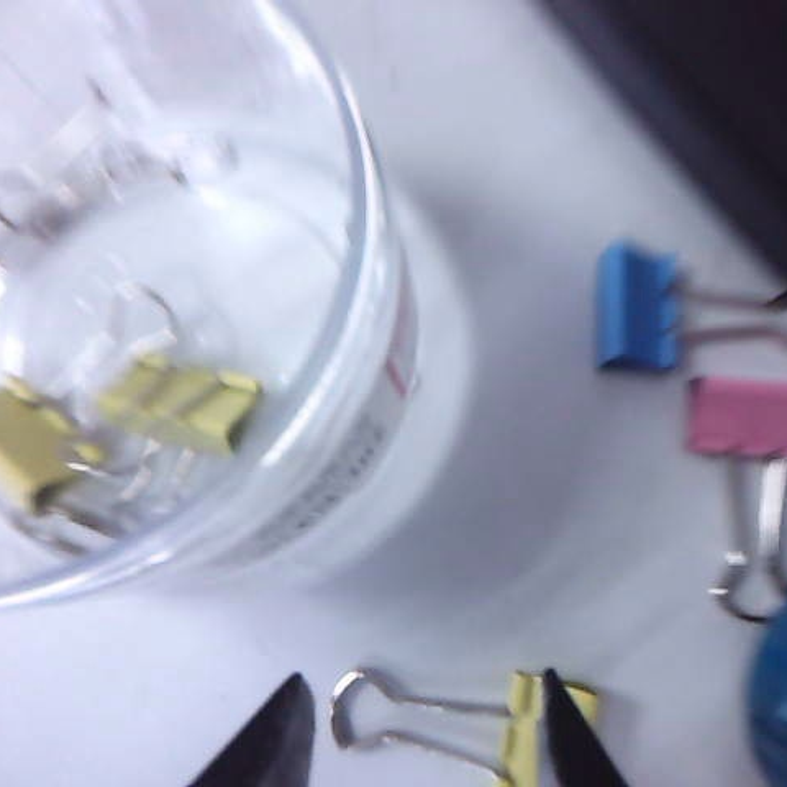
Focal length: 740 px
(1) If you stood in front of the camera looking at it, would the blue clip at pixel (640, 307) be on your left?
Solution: yes
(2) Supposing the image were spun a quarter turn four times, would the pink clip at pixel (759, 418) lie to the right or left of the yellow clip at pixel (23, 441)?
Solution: right
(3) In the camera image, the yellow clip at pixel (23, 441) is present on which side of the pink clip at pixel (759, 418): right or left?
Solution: left
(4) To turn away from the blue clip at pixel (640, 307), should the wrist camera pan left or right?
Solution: left
